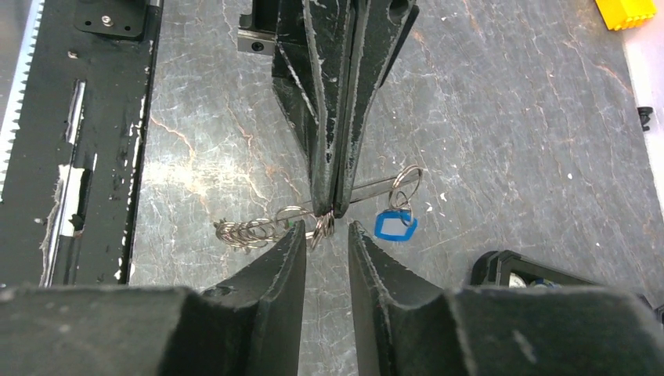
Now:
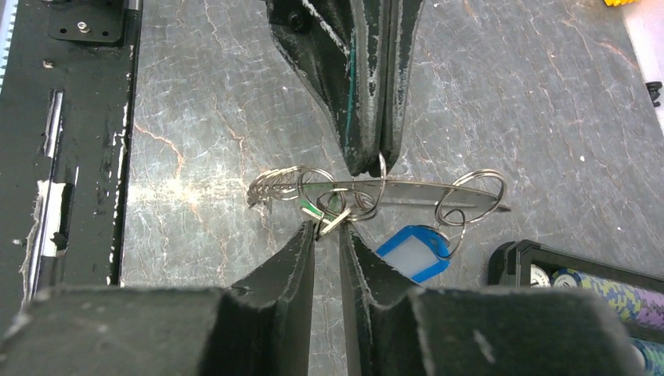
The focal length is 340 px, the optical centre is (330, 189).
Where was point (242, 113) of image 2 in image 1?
[252, 112]
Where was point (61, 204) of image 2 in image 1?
[79, 188]
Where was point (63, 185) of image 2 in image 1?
[81, 170]
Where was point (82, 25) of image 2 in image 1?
[106, 19]
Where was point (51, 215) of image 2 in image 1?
[70, 198]
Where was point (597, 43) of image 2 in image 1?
[595, 66]
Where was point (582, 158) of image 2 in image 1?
[569, 176]
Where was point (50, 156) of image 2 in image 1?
[71, 142]
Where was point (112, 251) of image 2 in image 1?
[124, 235]
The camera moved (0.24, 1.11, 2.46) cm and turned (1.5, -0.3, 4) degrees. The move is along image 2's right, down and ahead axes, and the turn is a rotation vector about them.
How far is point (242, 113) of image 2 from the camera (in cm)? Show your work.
Same point in image 1: (252, 112)
Lens distortion: small
Without the rotation = (252, 112) rotated by (-1.5, 0.3, -4) degrees = (249, 127)
Disparity in y = 127 - 113 = 14 px
Pixels from centre = 127 - 189 = -62 px
Depth = (focal length * move down - pixels from centre * move ahead) / disparity = (340 * 1.11 - (-62) * 2.46) / 14 = (377.4 - (-152.52)) / 14 = 529.92 / 14 = 37.9 cm
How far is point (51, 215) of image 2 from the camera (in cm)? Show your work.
Same point in image 1: (70, 198)
Lens distortion: small
Without the rotation = (70, 198) rotated by (-1.5, 0.3, -4) degrees = (74, 225)
Disparity in x = 74 - 51 = 23 px
Pixels from centre = 74 - 330 = -256 px
Depth = (focal length * move right - pixels from centre * move ahead) / disparity = (340 * 0.24 - (-256) * 2.46) / 23 = (81.6 - (-629.76)) / 23 = 711.36 / 23 = 30.9 cm
